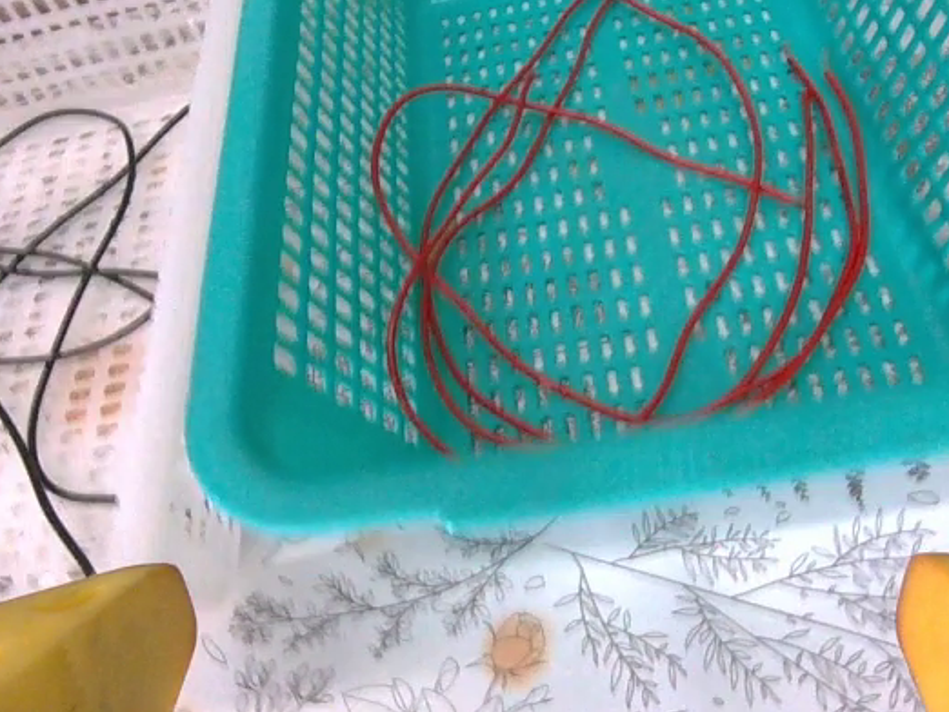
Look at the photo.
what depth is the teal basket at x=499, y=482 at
0.152 meters
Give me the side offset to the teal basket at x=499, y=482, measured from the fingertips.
Left 0.009 meters
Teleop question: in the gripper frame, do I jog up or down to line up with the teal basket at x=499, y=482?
Down
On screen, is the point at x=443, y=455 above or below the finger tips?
Above
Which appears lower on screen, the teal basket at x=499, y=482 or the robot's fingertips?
The robot's fingertips
